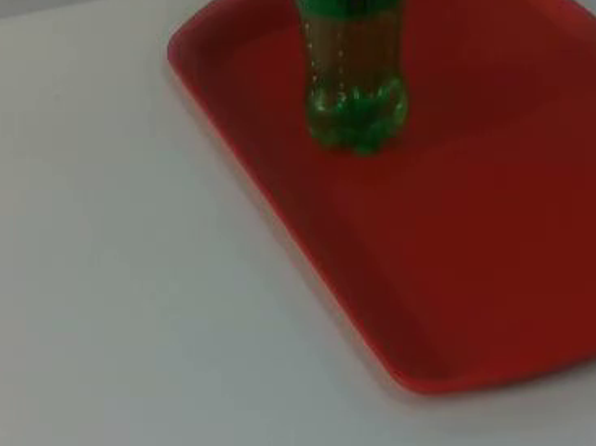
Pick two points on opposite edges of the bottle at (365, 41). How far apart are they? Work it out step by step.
Physical span ≈ 5.3 cm
Edges: (304, 41), (400, 41)
Apparent span = 400 - 304 = 96 px
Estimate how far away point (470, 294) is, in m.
0.517
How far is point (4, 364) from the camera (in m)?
0.508
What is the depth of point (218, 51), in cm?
66.0
